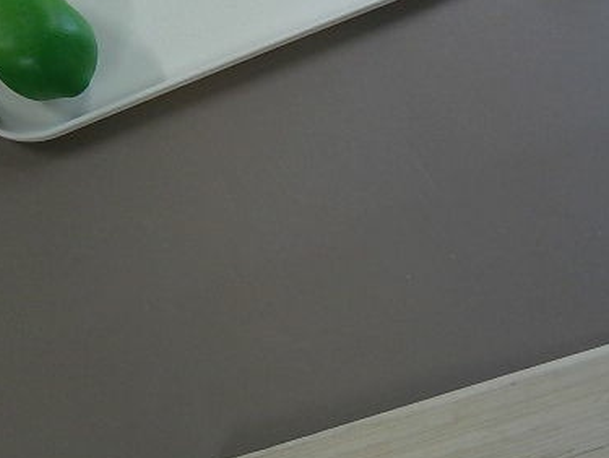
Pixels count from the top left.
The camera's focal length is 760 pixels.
Give me the range from the camera to point [436, 200].
a. 1.518 meters
b. 3.036 meters
c. 0.759 meters
d. 0.380 meters
Answer: d
Depth estimate for point [195, 276], please.
a. 0.732 meters
b. 0.180 meters
c. 0.363 meters
Answer: c
What depth would a depth sensor at the camera report for point [255, 2]?
a. 0.400 meters
b. 0.194 meters
Answer: a
the depth at point [216, 414]?
a. 0.222 meters
b. 0.142 meters
c. 0.346 meters
d. 0.091 meters
Answer: c
please estimate depth for point [95, 288]
a. 0.359 meters
b. 0.165 meters
Answer: a
How long would a straight line from point [436, 200] to point [95, 288] be?
a. 0.066 meters
b. 0.107 meters
c. 0.171 meters
Answer: c
From where this photo was taken, how far away is point [158, 224]?
a. 0.368 meters
b. 0.680 meters
c. 0.200 meters
d. 0.108 meters
Answer: a
